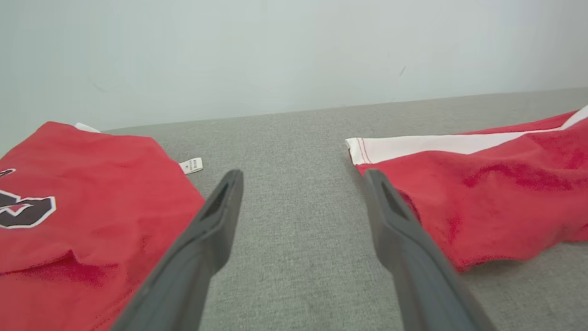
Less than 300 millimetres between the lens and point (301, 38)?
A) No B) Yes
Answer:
A)
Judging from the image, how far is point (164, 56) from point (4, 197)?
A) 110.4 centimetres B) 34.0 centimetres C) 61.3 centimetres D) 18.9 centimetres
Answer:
B)
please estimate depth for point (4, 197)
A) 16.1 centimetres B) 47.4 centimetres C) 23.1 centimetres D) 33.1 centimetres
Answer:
C)
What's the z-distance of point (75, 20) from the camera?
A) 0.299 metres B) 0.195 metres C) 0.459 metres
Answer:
C)
